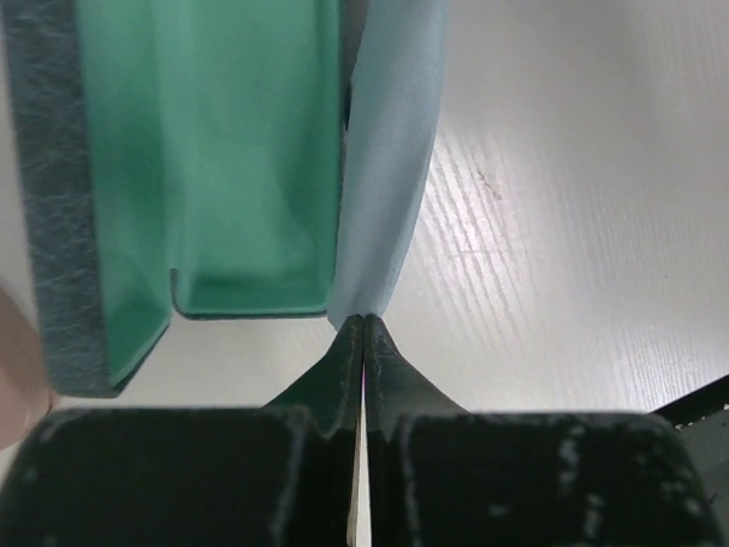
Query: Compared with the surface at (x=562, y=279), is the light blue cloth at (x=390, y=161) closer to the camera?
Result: yes
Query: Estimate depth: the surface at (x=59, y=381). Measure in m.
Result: 0.120 meters or so.
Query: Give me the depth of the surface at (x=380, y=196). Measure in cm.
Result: It's about 16.9 centimeters away.
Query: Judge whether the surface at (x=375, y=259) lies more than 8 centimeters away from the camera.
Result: yes
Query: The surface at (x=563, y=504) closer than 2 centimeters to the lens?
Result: no
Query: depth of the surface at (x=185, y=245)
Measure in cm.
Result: 18.3 centimeters, roughly.
